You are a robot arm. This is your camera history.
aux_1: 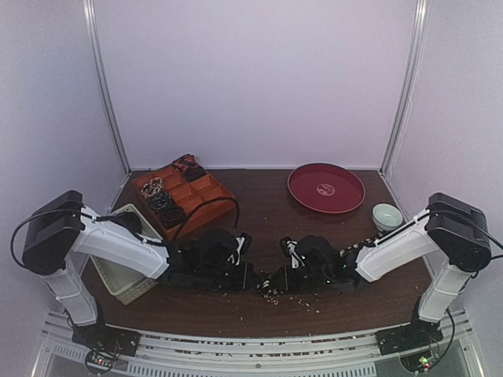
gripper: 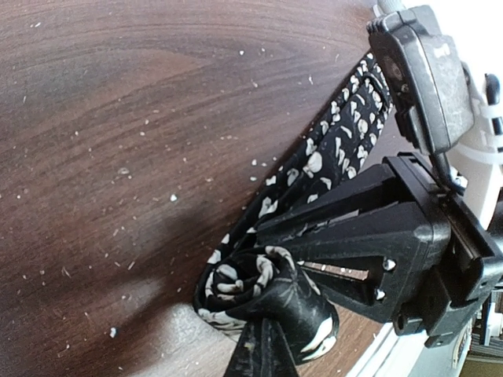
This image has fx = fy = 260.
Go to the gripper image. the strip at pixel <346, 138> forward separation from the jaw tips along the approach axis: 15.0 centimetres.
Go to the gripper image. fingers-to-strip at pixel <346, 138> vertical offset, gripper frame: 4.2 centimetres up.
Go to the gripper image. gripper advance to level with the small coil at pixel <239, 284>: 1.3 centimetres.
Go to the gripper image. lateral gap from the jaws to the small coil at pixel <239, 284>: 0.9 centimetres to the left.
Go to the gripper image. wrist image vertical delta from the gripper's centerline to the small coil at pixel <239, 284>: 1.3 centimetres up.
